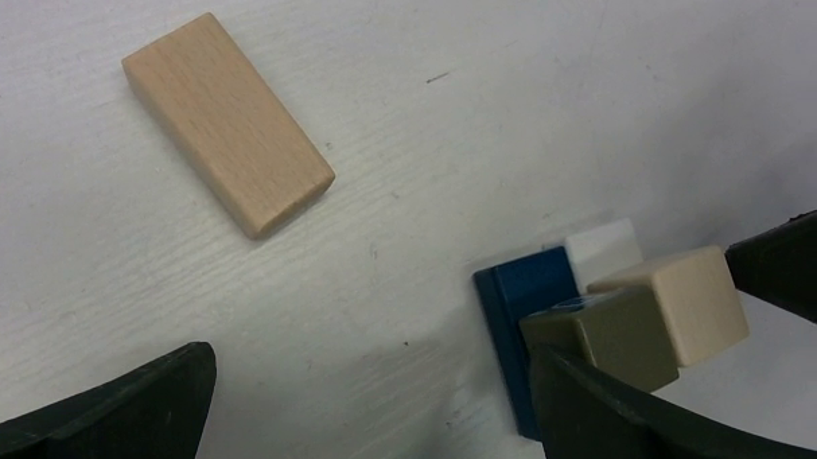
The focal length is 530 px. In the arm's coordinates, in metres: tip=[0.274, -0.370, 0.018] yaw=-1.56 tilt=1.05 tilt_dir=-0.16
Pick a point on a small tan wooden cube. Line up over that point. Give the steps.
Small tan wooden cube: pixel (692, 287)
Where the gripper would land: (348, 382)
Offset right in the image ≈ 0.099 m
Offset up in the image ≈ 0.029 m
Image right, in the arm's axes = (cos(yaw), sin(yaw)) = (cos(-1.56), sin(-1.56)) = (0.011, -1.000)
Image up, in the arm's axes = (-sin(yaw), cos(yaw)) = (1.000, 0.011)
Move = offset right × image right + offset up × image up = 0.099 × (0.011, -1.000) + 0.029 × (1.000, 0.011) = (0.030, -0.099) m
Goal = tip + move = (0.274, -0.370) + (0.030, -0.099) = (0.304, -0.469) m
Length of the move = √(0.030² + (-0.099)²) = 0.103 m
Lined up already (within 0.02 m)? 0.103 ≥ 0.02, so no
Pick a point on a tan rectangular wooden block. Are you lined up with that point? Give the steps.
Tan rectangular wooden block: pixel (193, 76)
Where the gripper would land: (348, 382)
Offset right in the image ≈ -0.051 m
Offset up in the image ≈ 0.083 m
Image right, in the arm's axes = (cos(yaw), sin(yaw)) = (cos(-1.56), sin(-1.56)) = (0.011, -1.000)
Image up, in the arm's axes = (-sin(yaw), cos(yaw)) = (1.000, 0.011)
Move = offset right × image right + offset up × image up = -0.051 × (0.011, -1.000) + 0.083 × (1.000, 0.011) = (0.082, 0.052) m
Goal = tip + move = (0.274, -0.370) + (0.082, 0.052) = (0.356, -0.318) m
Length of the move = √(0.082² + 0.052²) = 0.097 m
Lined up (within 0.02 m)? 0.097 ≥ 0.02, so no
